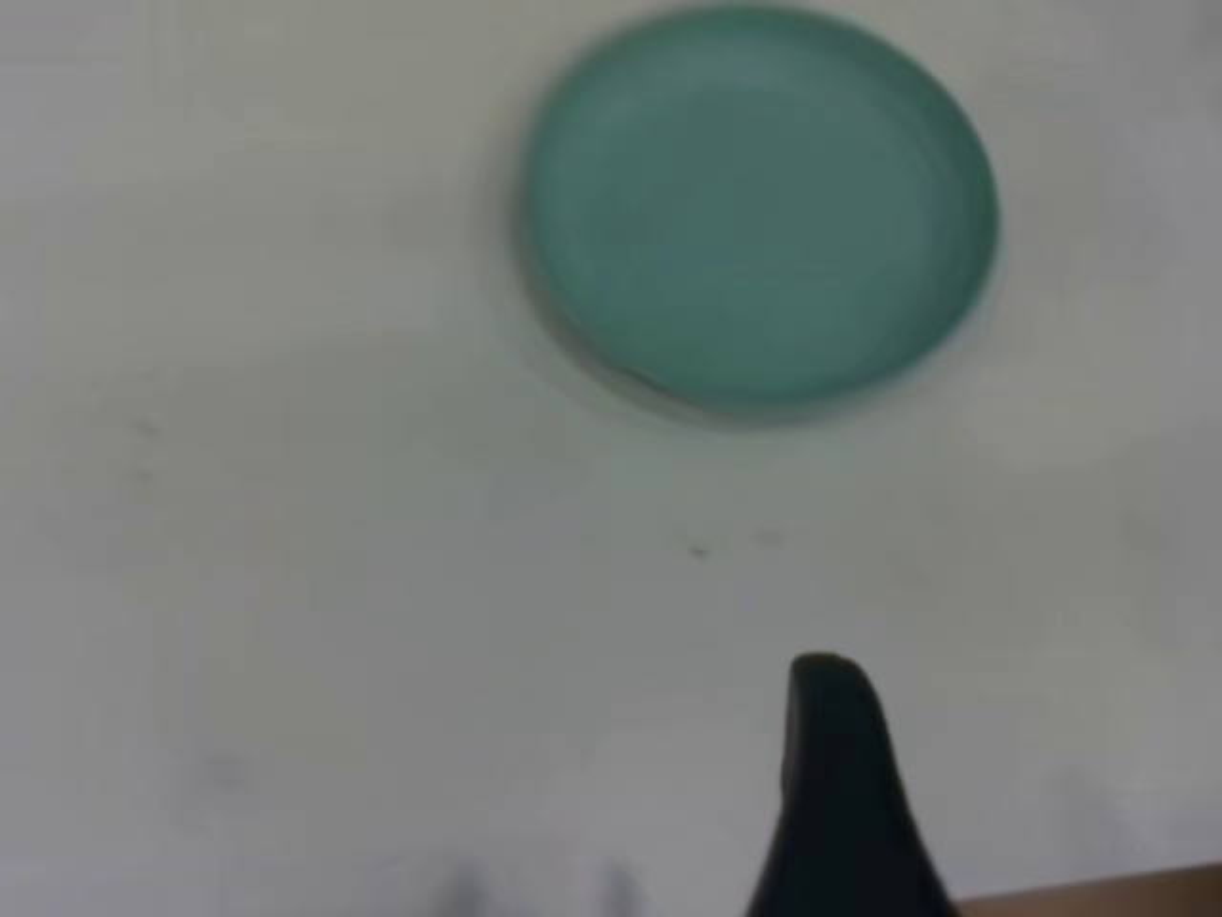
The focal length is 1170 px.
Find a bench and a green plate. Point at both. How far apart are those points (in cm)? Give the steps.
Bench: pixel (287, 631), depth ≈ 41.1 cm
Green plate: pixel (762, 207), depth ≈ 49.3 cm
Offset in the image plane ≈ 24.3 cm
Depth offset = 49.3 − 41.1 = 8.2 cm
Total distance = √(offset in the image plane² + depth offset²) = √(24.3² + 8.2²) = 25.6 cm
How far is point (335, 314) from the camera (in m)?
0.456
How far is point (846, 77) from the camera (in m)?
0.513
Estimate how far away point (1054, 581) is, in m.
0.451
